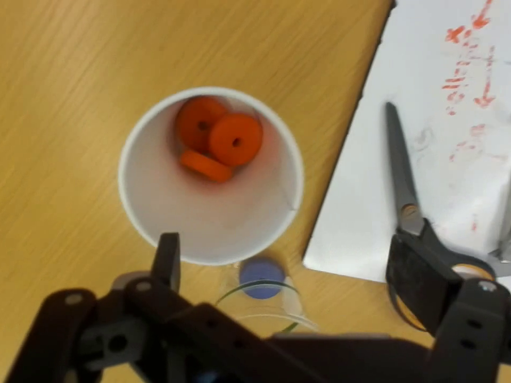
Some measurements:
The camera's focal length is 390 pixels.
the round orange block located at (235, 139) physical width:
3.7 centimetres
